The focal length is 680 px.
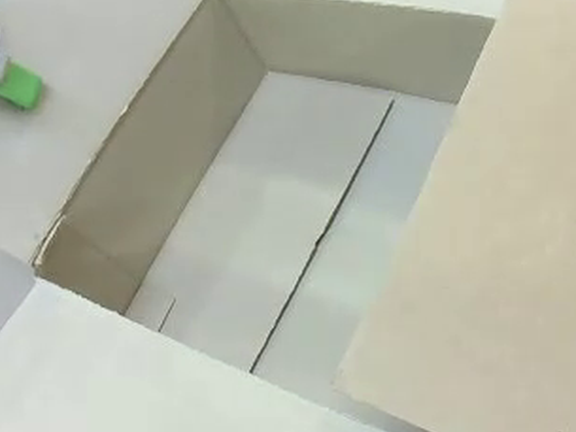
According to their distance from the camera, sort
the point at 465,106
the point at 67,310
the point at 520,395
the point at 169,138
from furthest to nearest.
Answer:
the point at 169,138 > the point at 67,310 > the point at 465,106 > the point at 520,395

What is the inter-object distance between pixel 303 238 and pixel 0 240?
20.3 centimetres

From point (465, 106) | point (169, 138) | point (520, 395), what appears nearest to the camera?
point (520, 395)

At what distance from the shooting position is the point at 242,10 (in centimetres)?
50.6

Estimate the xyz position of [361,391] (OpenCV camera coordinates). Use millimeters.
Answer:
(29, 70, 268)

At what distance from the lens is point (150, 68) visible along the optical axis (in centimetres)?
46.7

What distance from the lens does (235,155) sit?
534 millimetres

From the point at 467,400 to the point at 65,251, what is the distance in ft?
0.954

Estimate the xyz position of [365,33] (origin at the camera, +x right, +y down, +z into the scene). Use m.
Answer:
(0.053, -0.128, 0.465)

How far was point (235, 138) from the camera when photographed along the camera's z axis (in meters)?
0.543

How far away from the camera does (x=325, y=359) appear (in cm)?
42.4

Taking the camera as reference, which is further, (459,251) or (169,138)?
(169,138)

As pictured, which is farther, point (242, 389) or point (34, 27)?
point (34, 27)

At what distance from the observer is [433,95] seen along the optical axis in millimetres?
491

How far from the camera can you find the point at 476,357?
0.267 m

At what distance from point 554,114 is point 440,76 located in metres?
0.168

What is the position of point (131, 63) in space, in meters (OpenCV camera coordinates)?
(-0.109, -0.107, 0.461)

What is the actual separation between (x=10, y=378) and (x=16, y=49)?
0.693ft

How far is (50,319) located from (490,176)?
26.6cm

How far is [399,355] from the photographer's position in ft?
0.891

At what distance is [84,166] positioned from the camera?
0.440 metres

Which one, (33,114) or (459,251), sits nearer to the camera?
(459,251)

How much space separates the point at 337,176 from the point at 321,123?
0.053 meters
